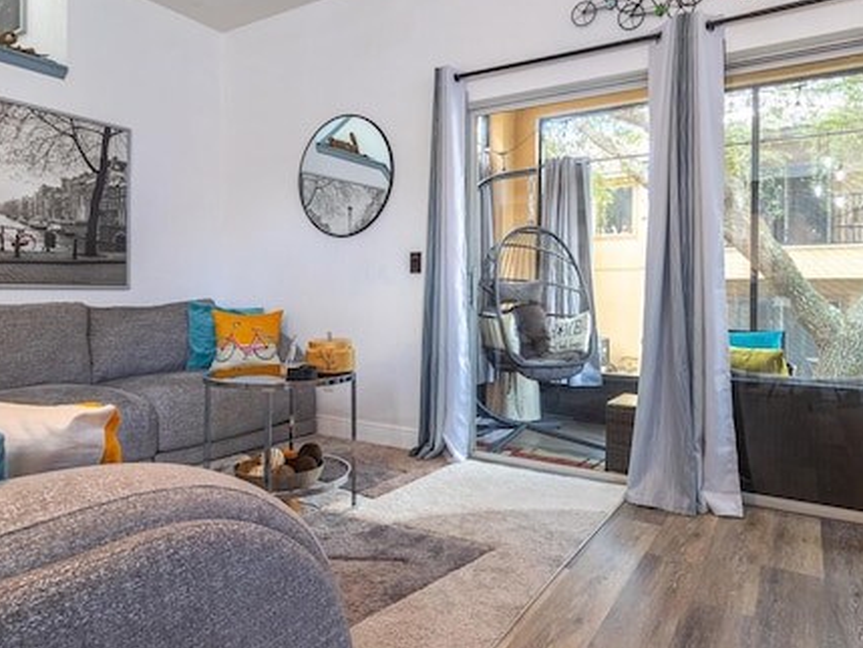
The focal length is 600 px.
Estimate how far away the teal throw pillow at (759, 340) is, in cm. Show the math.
Endpoints: (728, 339), (784, 339)
Real span ≈ 25.1 cm
Span in the image = 784 - 728 = 56 px
Distance from the camera = focal length · real span / span in the image = 600 · 25.1 / 56 = 268.9 cm
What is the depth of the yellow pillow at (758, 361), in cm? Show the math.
Endpoints: (729, 359), (786, 363)
Real span ≈ 25.3 cm
Span in the image = √((786 - 729)² + (363 - 359)²) = 57 px
Distance from the camera = focal length · real span / span in the image = 600 · 25.3 / 57 = 266.3 cm
